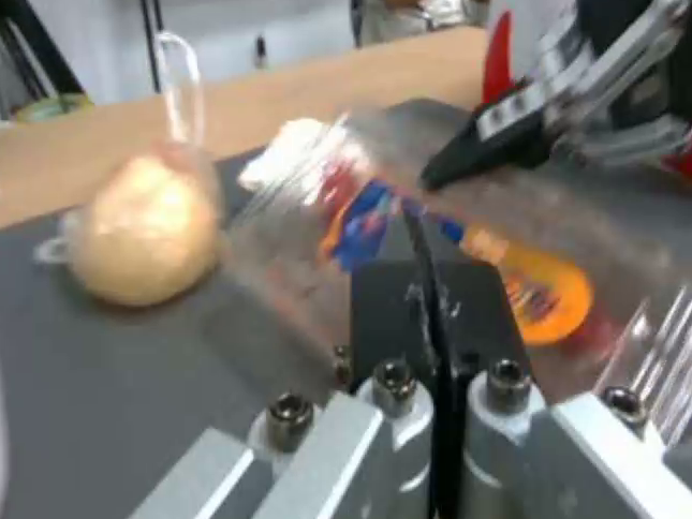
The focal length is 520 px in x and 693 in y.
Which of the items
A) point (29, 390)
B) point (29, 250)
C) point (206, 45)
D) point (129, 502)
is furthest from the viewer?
point (206, 45)

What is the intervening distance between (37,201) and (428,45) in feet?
2.02

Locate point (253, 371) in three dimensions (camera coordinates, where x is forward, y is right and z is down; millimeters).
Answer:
(262, -46, 42)

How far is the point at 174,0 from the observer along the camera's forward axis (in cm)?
272.0

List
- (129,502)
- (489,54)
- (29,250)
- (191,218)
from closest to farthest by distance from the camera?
(129,502)
(191,218)
(29,250)
(489,54)

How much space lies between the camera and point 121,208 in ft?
0.96

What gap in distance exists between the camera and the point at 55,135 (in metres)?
0.57

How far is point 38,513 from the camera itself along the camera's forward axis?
20.7 centimetres

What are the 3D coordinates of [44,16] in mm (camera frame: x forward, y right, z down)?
(2432, -1385, -839)

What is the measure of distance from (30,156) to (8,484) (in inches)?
14.79

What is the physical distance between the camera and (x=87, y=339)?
0.943ft

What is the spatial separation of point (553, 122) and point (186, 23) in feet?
9.47

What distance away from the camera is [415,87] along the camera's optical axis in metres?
0.65

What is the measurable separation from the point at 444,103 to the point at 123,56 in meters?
2.50

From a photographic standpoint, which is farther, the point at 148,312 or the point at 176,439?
the point at 148,312

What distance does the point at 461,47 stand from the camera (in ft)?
2.71

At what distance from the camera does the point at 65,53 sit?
2.52 meters

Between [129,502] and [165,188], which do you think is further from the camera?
[165,188]

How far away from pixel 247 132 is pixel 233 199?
0.15 metres

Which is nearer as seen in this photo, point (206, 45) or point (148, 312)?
point (148, 312)

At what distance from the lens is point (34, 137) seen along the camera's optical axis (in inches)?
22.42

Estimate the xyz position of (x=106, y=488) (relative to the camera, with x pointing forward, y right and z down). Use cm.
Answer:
(21.4, -9.6, 6.9)

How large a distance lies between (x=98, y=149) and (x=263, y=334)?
13.20 inches
